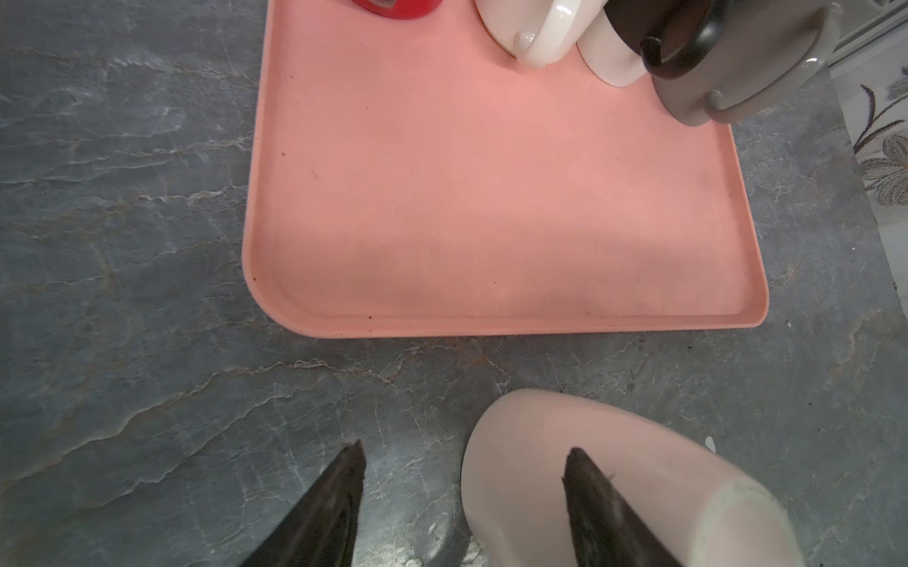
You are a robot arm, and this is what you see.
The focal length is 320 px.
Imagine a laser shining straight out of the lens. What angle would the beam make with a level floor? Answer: 67°
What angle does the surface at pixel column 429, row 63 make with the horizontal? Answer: 1°
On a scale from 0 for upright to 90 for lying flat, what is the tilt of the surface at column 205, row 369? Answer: 90°
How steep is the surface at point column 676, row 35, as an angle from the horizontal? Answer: 83°
